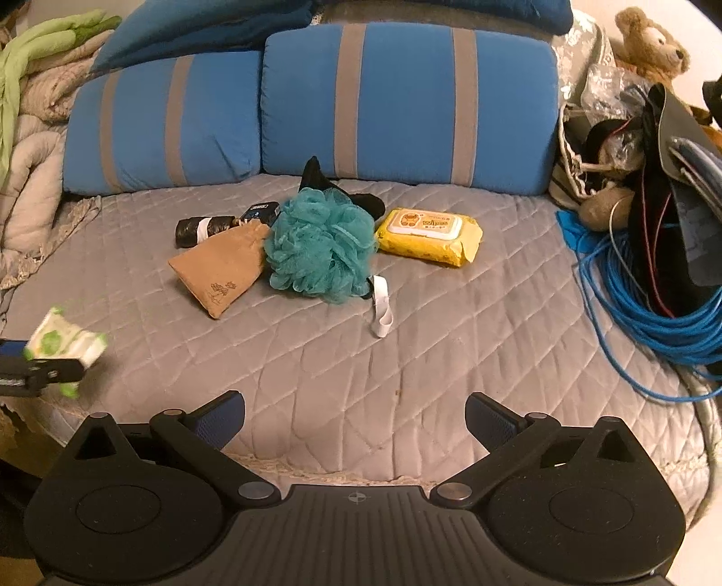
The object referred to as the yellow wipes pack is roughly 13.5 cm long.
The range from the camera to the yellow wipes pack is 41.1 cm.
